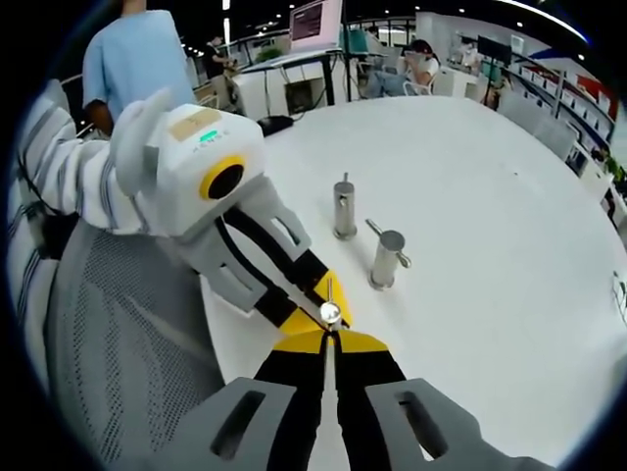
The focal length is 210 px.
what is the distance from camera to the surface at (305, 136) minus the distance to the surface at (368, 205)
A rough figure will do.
The surface at (305, 136) sits 139 mm further back.
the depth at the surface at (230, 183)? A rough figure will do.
It's 92 mm away.
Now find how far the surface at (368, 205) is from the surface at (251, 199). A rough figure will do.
I get 162 mm.
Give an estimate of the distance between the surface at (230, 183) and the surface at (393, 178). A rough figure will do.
Estimated: 253 mm.
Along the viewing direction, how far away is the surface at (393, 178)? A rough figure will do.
287 mm.
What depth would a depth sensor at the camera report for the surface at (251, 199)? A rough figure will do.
It's roughly 136 mm from the lens.
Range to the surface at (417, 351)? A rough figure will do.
I'd say 148 mm.
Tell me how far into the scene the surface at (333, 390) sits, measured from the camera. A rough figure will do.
About 138 mm.
